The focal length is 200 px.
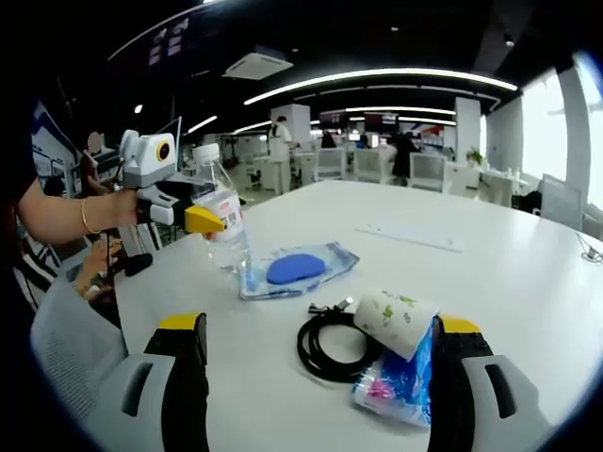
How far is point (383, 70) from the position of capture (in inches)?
109.20

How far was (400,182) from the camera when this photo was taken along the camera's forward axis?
2312 mm

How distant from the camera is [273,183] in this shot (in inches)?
155.35

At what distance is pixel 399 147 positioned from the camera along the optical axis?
2.251 metres

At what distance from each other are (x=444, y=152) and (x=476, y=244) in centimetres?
572.9

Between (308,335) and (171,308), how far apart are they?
0.838 ft

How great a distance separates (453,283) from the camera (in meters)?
0.291

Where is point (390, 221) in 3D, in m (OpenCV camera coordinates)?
(0.227, -0.022, 0.566)

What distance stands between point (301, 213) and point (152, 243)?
1.375 m

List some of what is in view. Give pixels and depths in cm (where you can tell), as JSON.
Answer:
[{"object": "white printed roll", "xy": [396, 319], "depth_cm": 17.1}, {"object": "white table", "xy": [509, 273]}, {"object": "blue-pink packet", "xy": [399, 386], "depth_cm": 14.2}, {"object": "black cable coil", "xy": [325, 349]}, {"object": "bottle", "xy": [227, 233], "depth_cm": 22.0}, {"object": "grey chair", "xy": [65, 330]}]

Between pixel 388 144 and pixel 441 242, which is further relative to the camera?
pixel 388 144

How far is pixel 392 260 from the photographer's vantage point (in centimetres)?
38.4

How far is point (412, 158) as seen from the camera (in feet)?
6.416

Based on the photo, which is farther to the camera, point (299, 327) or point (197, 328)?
point (299, 327)

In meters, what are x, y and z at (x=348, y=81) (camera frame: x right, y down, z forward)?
(0.888, -3.908, 4.157)

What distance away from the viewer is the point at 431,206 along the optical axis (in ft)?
2.215

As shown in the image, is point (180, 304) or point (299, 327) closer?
point (299, 327)

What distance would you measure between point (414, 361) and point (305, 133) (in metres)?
5.836
